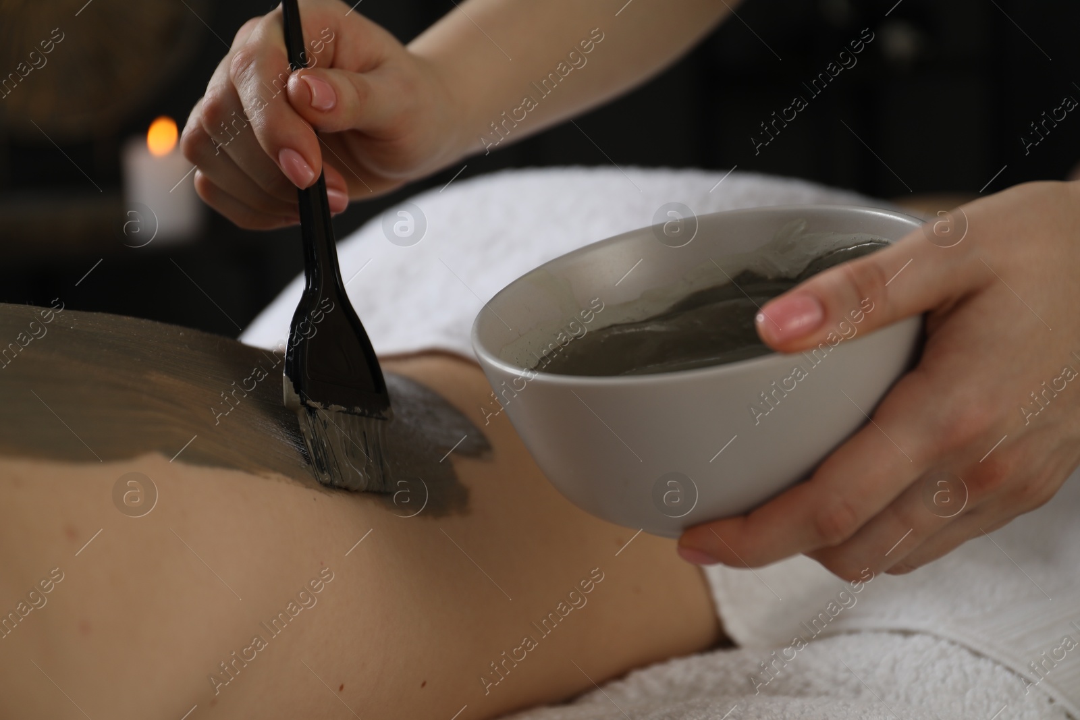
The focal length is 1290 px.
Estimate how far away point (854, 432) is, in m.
0.358
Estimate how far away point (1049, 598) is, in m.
0.452
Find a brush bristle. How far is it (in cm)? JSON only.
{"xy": [345, 449], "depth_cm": 39.4}
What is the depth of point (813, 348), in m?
0.328
